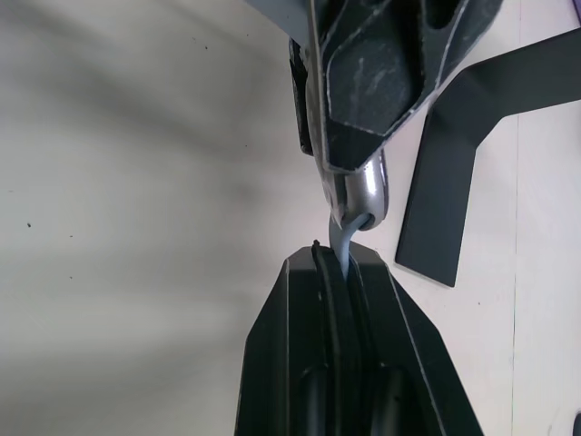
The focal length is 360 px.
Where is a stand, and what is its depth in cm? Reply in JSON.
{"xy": [471, 135], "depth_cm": 22.8}
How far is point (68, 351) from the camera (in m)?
0.099
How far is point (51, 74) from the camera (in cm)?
9.9
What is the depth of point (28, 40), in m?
0.096
